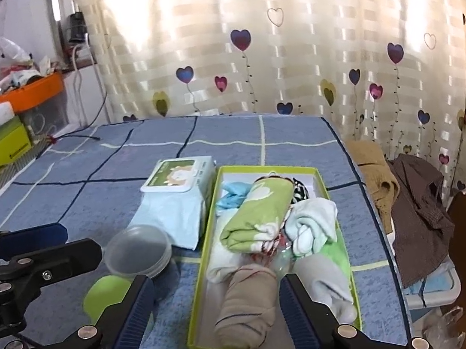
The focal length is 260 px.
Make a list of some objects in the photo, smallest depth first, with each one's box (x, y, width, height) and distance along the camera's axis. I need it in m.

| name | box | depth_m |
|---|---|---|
| rolled white towel | [293, 254, 65, 70] | 0.198 |
| clear plastic container | [83, 275, 71, 68] | 0.218 |
| rolled green towel | [220, 177, 74, 76] | 0.232 |
| rolled green towel | [319, 232, 32, 50] | 0.257 |
| clear plastic container | [104, 225, 75, 76] | 0.257 |
| rolled white towel | [206, 208, 41, 75] | 0.261 |
| rolled white towel | [284, 197, 53, 60] | 0.267 |
| wet wipes pack | [130, 156, 86, 94] | 0.301 |
| brown garment | [345, 141, 54, 92] | 0.500 |
| brown garment | [388, 154, 66, 134] | 0.571 |

